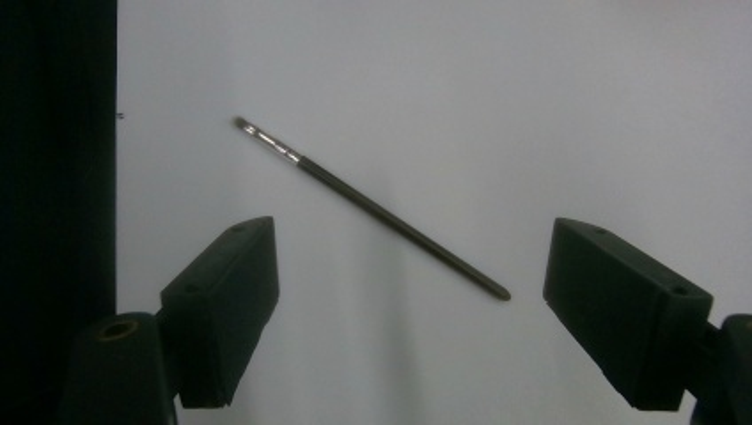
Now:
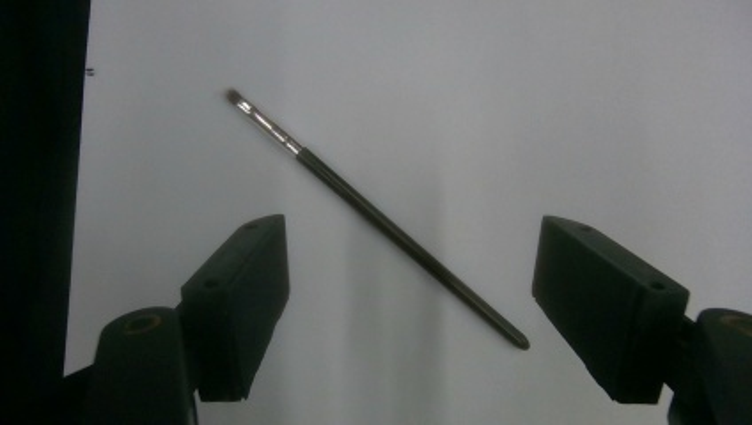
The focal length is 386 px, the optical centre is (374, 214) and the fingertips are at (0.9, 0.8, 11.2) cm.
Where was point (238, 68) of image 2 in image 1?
[243, 98]
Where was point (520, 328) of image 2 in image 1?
[503, 284]
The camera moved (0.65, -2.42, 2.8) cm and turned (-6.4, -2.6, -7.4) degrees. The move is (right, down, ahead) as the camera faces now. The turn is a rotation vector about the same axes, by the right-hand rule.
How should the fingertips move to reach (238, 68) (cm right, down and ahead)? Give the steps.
Same point in image 1: (243, 98)
Lens distortion: small
With the camera's turn undone = (243, 98) rotated by (6.4, 2.6, 7.4) degrees = (276, 36)
Disparity in x = 276 - 238 = 38 px
Pixels from centre = 276 - 374 = -98 px
Depth = (focal length · move right - pixels from centre · move ahead) / disparity = (386 · 0.65 - (-98) · 2.8) / 38 = (250.9 - (-274.4)) / 38 = 525.3 / 38 = 13.8 cm
Right of the camera = (x - centre x) · depth / focal length = (238 - 374) · 13.8 / 386 = -4.9 cm
Down from the camera = (y - centre y) · depth / focal length = (68 - 214) · 13.8 / 386 = -5.2 cm
Offset = (right, down, depth) - fingertips = (-4.9, -5.2, 13.8) - (0.9, 0.8, 11.2) = (-5.8, -6.0, 2.6) cm
Between the fingers? no
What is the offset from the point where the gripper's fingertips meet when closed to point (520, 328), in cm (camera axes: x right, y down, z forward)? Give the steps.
Same point in image 1: (503, 284)
Lens distortion: small
With the camera's turn undone = (503, 284) rotated by (6.4, 2.6, 7.4) degrees = (513, 258)
Disparity in y = 258 - 328 = -70 px
Pixels from centre = 258 - 214 = 44 px
Depth = (focal length · move down - pixels from centre · move ahead) / disparity = (386 · (-2.42) - 44 · 2.8) / (-70) = (-934.12 - 123.2) / (-70) = -1057.32 / (-70) = 15.1 cm
Right of the camera = (x - centre x) · depth / focal length = (520 - 374) · 15.1 / 386 = 5.7 cm
Down from the camera = (y - centre y) · depth / focal length = (328 - 214) · 15.1 / 386 = 4.5 cm
Offset = (right, down, depth) - fingertips = (5.7, 4.5, 15.1) - (0.9, 0.8, 11.2) = (4.8, 3.7, 3.9) cm
Between the fingers? no
